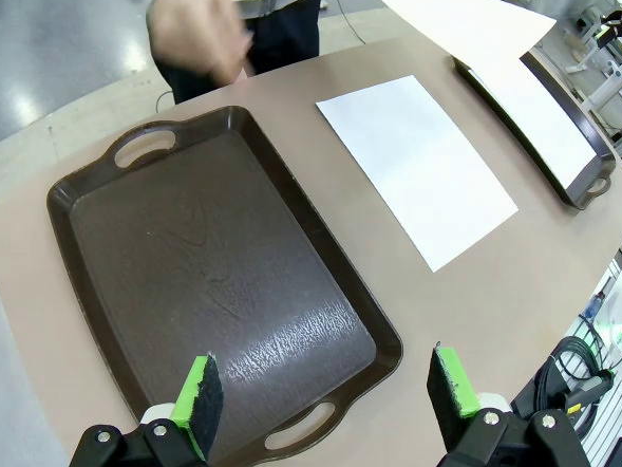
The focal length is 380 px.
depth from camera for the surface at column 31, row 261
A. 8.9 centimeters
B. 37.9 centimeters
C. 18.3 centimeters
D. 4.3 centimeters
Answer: B
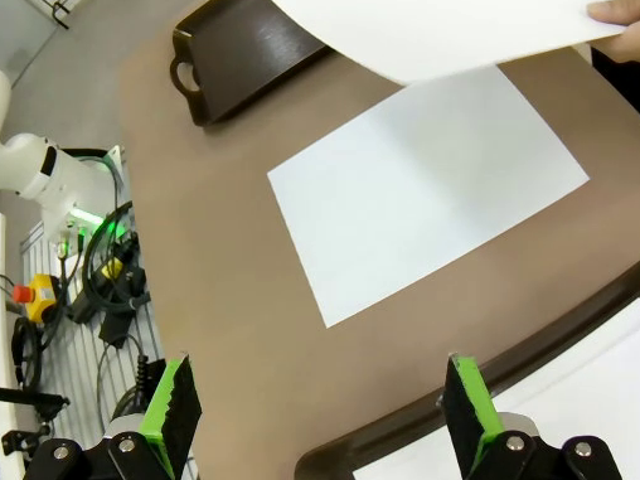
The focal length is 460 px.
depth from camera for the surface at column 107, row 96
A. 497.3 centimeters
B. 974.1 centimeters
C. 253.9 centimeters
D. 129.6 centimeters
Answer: C
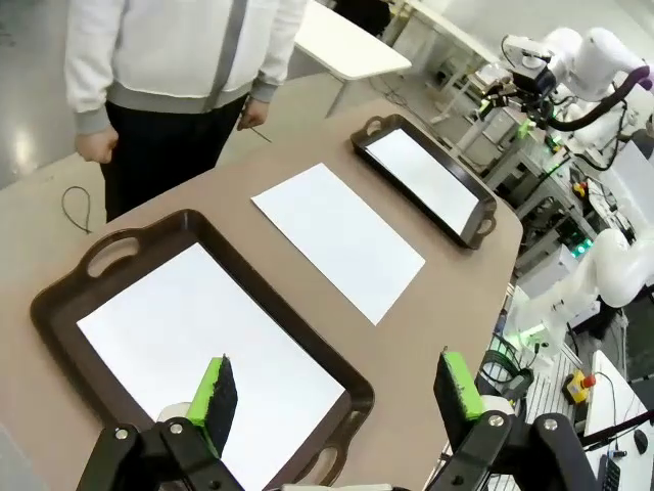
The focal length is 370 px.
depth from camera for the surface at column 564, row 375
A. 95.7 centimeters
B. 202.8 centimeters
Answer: A
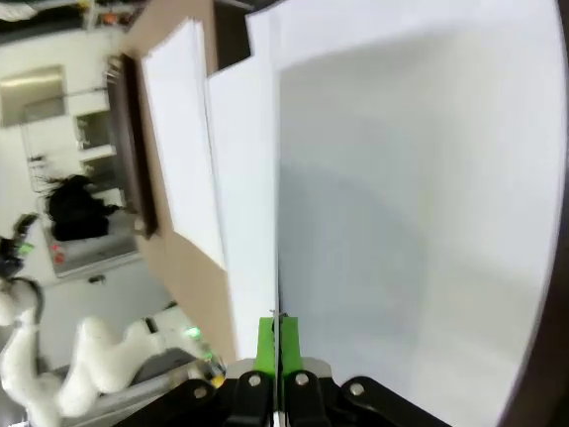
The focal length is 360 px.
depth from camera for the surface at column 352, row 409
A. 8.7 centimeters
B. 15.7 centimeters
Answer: A
